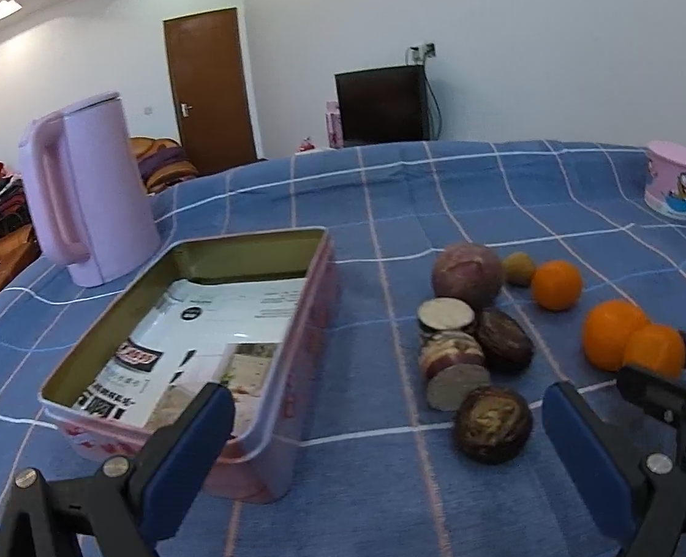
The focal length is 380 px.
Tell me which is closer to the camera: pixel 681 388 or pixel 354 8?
pixel 681 388

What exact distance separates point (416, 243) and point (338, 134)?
2.146 m

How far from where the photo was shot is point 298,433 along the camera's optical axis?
0.174 m

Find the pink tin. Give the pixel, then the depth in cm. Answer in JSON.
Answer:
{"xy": [301, 351], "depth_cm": 19.3}

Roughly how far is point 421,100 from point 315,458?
5.402 feet

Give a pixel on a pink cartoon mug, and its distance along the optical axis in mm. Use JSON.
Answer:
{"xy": [677, 179], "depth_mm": 307}

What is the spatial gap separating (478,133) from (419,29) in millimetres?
624

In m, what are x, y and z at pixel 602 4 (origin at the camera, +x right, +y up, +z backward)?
(0.787, 0.888, -0.730)

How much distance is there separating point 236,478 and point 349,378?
3.65 inches

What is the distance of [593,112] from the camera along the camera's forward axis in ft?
3.138

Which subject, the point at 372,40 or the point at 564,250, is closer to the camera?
the point at 564,250

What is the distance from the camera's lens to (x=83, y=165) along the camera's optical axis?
32.6cm

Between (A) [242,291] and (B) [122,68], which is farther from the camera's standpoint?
(B) [122,68]

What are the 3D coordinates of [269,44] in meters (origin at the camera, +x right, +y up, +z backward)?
(-0.777, 2.260, -3.103)

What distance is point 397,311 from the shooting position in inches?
10.13

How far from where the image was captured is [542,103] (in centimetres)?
112.9

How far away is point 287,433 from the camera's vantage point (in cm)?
15.9

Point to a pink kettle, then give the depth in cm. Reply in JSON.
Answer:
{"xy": [86, 191], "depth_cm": 33.8}

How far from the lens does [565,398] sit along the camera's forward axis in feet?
0.285

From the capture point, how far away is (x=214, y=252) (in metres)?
0.310

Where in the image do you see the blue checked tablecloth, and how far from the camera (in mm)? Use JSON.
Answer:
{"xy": [399, 534], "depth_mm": 124}
